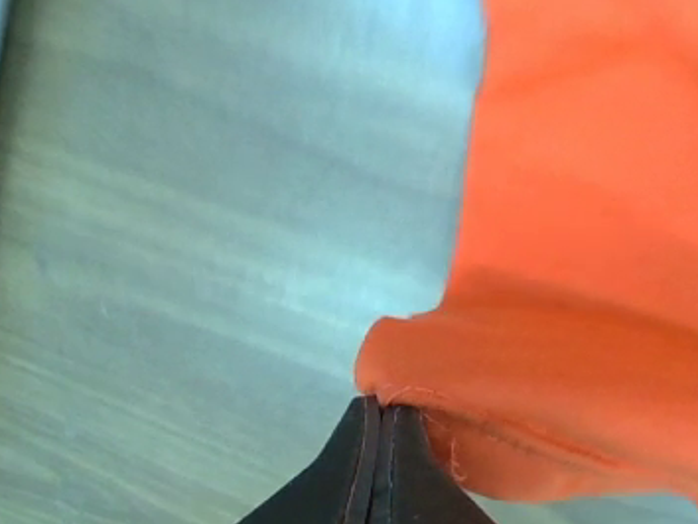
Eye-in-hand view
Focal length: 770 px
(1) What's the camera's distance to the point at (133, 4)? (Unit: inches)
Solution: 9.6 in
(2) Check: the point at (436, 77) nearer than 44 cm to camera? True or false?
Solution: true
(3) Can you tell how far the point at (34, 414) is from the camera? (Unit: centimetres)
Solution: 29.1 cm
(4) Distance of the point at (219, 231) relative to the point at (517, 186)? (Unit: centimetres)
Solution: 9.6 cm
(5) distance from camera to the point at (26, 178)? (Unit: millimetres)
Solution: 270 mm
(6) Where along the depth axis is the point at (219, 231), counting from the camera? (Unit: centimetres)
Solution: 25.2 cm
